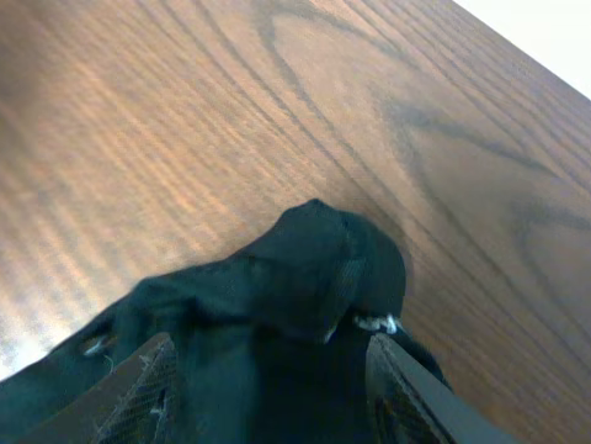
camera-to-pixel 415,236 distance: 225 mm
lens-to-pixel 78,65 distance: 228 mm
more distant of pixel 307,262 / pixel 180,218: pixel 180,218
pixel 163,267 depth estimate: 202 mm
